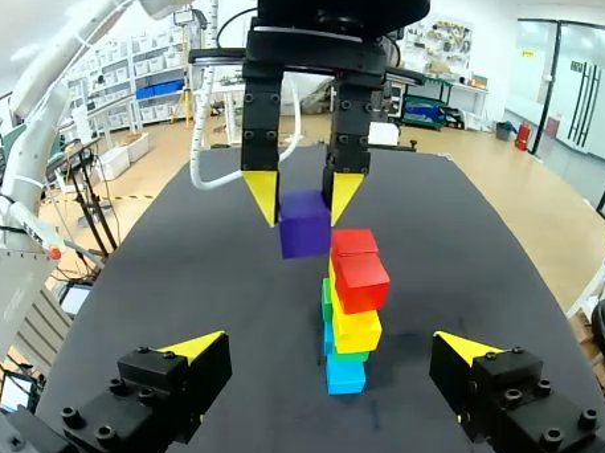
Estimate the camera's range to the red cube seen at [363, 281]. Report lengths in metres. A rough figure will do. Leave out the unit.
0.19
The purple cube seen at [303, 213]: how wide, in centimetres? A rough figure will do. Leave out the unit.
3
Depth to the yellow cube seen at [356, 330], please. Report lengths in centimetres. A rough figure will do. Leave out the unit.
19
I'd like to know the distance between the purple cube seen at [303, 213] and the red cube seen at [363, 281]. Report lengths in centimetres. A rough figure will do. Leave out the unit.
6
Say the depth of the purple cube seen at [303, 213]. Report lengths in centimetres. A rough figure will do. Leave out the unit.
16
